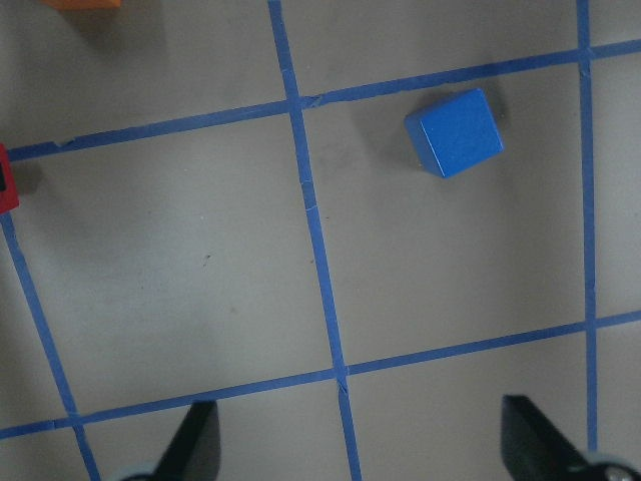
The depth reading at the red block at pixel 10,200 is 36.3 cm.
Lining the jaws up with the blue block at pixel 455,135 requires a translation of 8.2 cm right and 11.3 cm up.
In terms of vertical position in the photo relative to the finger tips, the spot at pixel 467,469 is further down.
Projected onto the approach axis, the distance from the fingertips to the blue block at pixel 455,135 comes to 18.6 cm.
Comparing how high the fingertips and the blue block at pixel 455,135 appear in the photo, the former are lower.
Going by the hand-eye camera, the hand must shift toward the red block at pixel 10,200 up.
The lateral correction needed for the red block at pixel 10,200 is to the left.
